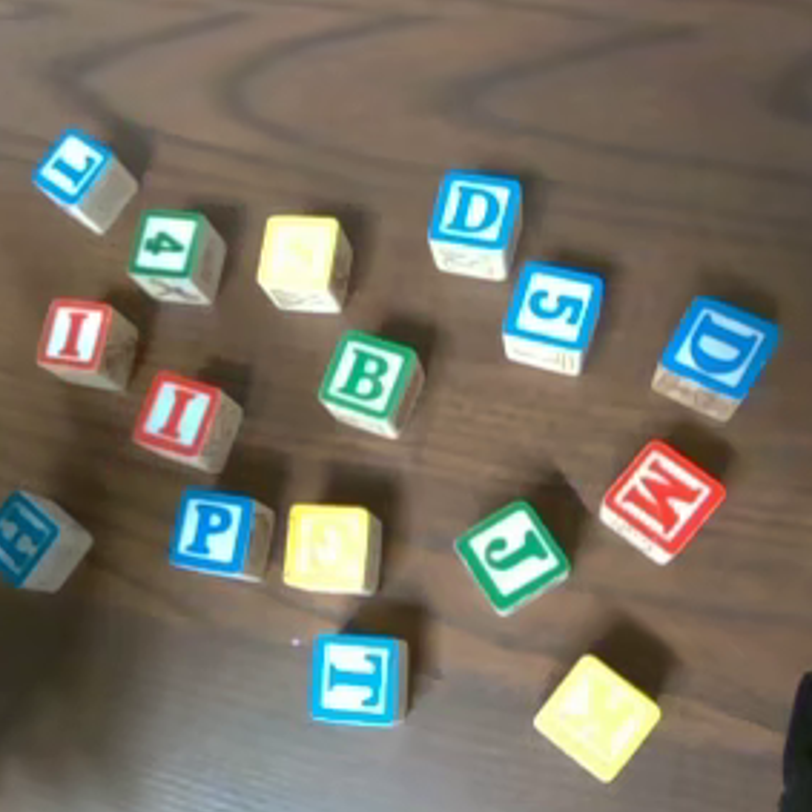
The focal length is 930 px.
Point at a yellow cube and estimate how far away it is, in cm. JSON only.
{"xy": [598, 715], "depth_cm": 30.6}
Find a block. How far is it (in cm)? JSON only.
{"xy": [664, 500], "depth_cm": 31.5}
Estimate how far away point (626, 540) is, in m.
0.34
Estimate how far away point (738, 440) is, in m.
0.34
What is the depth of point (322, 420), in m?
0.39
